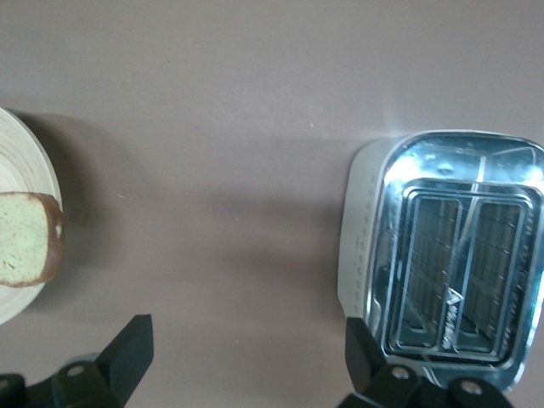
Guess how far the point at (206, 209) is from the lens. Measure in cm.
47.5 cm.
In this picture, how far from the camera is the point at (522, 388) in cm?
The point at (522, 388) sits about 49.8 cm away.
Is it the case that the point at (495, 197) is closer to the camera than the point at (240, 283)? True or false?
True.
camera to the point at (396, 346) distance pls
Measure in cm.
30.1 cm or so.
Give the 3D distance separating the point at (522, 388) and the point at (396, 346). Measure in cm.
About 36.2 cm apart.
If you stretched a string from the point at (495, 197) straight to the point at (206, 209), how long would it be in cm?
That's roughly 34.8 cm.
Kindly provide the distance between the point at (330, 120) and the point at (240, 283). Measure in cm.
That's roughly 26.7 cm.
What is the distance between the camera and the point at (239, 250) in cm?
Roughly 48.2 cm.
